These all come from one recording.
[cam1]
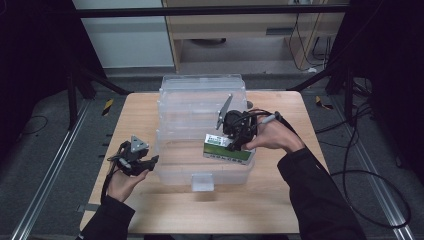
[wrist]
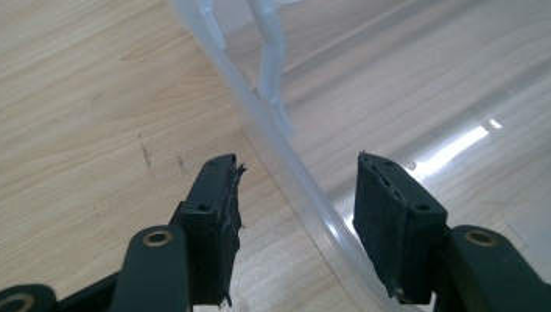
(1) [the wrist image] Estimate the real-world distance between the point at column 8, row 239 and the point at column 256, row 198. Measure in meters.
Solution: Around 0.167 m.
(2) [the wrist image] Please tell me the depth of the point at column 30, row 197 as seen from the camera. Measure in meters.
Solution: Around 0.227 m.
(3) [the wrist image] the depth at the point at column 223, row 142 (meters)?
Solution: Around 0.230 m.
